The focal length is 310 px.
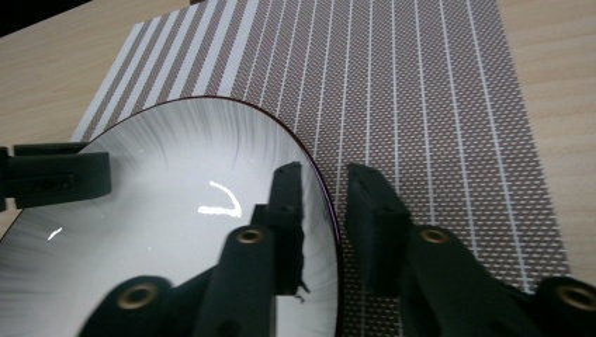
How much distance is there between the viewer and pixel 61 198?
142 millimetres

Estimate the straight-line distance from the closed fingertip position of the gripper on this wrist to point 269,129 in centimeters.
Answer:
2.9

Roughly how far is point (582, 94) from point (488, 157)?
0.143 ft

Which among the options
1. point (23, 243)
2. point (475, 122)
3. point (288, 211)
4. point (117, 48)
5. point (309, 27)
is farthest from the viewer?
point (117, 48)

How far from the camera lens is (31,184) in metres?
0.128

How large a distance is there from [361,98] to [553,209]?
0.091 metres

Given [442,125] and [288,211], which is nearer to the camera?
[288,211]

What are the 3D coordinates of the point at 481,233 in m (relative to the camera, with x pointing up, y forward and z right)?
(-0.023, 0.108, 0.066)

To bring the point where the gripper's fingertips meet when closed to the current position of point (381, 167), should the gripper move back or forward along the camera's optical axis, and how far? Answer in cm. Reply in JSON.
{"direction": "forward", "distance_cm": 2.2}

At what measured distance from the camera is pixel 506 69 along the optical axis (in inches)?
5.34

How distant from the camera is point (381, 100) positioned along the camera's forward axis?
152mm

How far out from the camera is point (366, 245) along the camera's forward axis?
0.078 meters

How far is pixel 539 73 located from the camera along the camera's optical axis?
12.9 cm

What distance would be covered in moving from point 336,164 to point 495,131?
67 millimetres

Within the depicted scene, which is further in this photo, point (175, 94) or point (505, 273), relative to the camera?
point (175, 94)

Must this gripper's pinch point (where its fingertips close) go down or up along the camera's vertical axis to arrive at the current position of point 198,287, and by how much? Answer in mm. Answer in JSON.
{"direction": "down", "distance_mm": 18}

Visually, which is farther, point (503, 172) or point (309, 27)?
point (309, 27)

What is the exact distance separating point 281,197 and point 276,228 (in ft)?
0.033

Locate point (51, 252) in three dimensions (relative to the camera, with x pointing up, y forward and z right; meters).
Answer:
(-0.046, 0.165, -0.134)

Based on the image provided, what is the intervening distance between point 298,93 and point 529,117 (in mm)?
109

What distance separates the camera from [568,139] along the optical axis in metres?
0.113

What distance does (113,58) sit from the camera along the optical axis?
291mm

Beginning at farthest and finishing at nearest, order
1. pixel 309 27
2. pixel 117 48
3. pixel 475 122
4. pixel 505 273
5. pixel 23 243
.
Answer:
pixel 117 48, pixel 309 27, pixel 23 243, pixel 475 122, pixel 505 273

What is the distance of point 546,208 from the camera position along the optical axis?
105 mm

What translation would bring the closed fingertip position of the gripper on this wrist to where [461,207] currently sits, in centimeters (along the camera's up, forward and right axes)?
(-0.8, 0.3, 5.3)

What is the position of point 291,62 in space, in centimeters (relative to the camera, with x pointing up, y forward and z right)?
(6.6, 19.1, -0.4)
